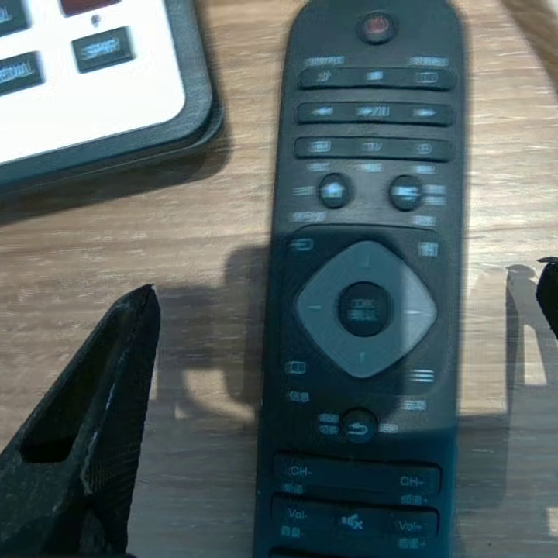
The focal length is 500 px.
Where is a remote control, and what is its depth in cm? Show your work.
Location: (371, 140)
Opposite edges: (270, 275), (461, 284)
Size in pixels = √((461 − 270)² + (284 − 275)²) = 191 px
Real size ≈ 4.6 cm
Distance from the camera = focal length × real size ÷ size in pixels = 500 × 4.6 ÷ 191 = 12.0 cm
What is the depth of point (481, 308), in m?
0.14
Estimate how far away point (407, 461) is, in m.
0.12
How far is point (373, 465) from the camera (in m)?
0.12
